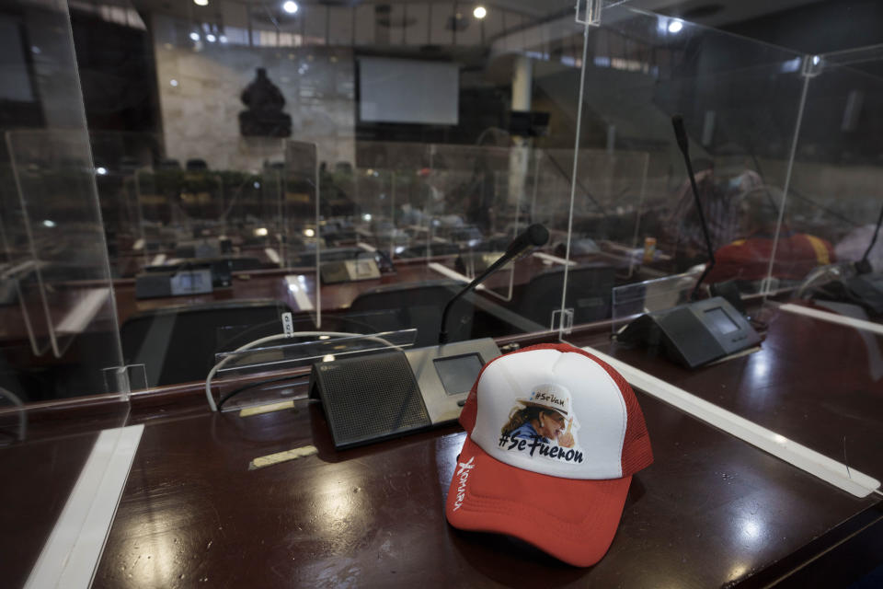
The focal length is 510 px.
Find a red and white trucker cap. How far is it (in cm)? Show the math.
Position in the image: (548, 451)
Opposite edges: (533, 545), (567, 344)
Size in the image = sqrt((567 - 533)^2 + (545 - 344)^2) = 204 px
True size ≈ 21.1 cm
Depth = focal length * true size / size in the image = 510 * 21.1 / 204 = 52.8 cm
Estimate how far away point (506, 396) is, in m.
0.557
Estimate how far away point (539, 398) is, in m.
0.541
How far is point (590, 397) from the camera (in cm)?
53.4
